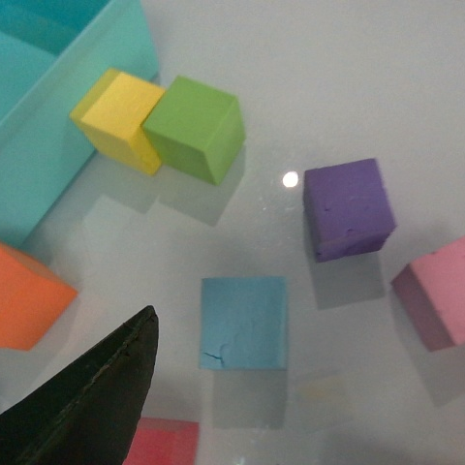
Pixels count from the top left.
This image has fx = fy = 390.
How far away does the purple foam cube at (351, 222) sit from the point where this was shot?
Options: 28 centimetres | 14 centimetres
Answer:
28 centimetres
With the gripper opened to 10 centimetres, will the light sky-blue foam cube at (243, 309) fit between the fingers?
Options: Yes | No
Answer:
Yes
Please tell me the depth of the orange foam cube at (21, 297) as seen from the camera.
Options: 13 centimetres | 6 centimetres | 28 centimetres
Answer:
28 centimetres
